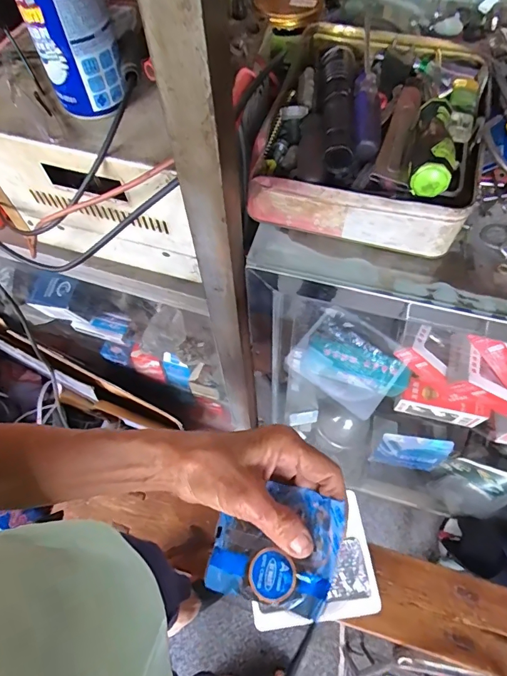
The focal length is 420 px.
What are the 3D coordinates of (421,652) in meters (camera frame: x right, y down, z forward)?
(0.293, 0.548, 0.729)

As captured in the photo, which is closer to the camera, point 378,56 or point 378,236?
point 378,236

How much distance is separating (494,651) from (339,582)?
0.281m

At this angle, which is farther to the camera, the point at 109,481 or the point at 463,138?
the point at 463,138

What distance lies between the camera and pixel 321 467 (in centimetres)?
28.9

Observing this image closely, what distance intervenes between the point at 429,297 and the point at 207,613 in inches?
42.97

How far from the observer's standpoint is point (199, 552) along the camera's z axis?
832 millimetres

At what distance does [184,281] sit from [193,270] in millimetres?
30

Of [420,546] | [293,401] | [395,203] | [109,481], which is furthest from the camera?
[420,546]

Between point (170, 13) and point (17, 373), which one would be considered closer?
point (170, 13)

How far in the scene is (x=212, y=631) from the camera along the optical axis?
3.576 ft

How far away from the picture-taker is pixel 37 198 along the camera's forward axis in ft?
1.472

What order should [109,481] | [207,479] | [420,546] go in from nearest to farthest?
[207,479]
[109,481]
[420,546]

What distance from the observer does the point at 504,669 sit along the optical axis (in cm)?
71.1

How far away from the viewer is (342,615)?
73.5 centimetres

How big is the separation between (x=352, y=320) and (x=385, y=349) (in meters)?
0.101

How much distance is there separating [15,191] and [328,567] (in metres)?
0.466

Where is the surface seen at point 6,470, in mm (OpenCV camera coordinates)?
(-188, 101, 318)

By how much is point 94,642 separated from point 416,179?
42.9 cm

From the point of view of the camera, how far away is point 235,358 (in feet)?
1.971

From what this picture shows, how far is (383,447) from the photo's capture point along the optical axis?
31.57 inches

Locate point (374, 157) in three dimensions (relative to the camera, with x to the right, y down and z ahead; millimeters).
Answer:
(107, -159, 370)

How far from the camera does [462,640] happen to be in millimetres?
731
